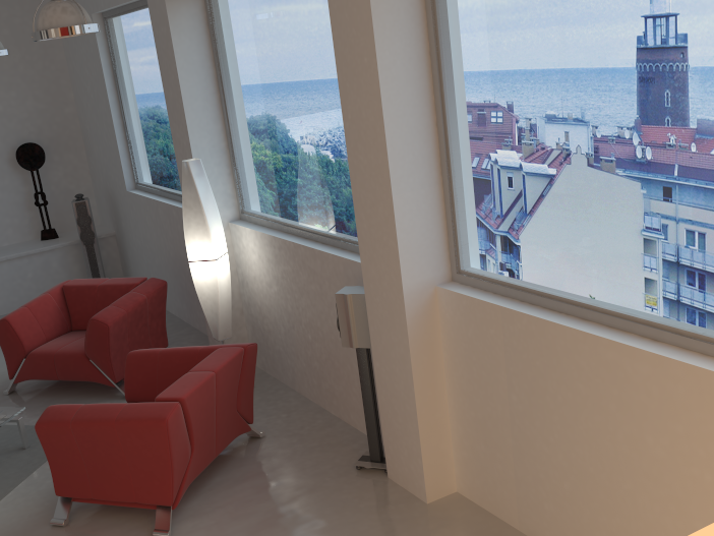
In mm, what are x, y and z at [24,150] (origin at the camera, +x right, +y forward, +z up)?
(-3762, 10065, 1340)

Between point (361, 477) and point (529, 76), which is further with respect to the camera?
point (361, 477)

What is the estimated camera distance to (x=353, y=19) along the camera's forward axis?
4.40m

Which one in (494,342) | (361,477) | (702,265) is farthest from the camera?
(361,477)

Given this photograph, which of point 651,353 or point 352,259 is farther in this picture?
point 352,259

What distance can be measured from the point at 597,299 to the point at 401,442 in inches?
63.0

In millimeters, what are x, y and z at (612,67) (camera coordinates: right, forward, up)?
(967, 3524, 758)

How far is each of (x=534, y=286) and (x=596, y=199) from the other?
61 cm

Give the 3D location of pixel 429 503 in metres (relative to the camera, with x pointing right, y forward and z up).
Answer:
(0.40, 4.92, -1.29)

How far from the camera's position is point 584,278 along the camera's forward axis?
393 centimetres

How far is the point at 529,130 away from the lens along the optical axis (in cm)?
401

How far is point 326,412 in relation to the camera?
20.5 ft

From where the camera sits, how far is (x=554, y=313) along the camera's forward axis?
13.3 ft

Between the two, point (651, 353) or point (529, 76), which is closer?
point (651, 353)

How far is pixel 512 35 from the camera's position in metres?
3.96

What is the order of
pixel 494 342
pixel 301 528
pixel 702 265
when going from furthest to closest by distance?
1. pixel 301 528
2. pixel 494 342
3. pixel 702 265

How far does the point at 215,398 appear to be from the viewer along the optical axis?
17.2 ft

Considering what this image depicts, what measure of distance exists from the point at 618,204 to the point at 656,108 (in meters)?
0.43

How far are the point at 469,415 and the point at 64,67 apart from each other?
756 cm

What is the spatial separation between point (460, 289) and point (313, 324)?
177 centimetres

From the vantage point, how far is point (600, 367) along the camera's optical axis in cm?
378

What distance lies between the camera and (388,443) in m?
5.16

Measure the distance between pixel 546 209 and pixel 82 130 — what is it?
7732mm
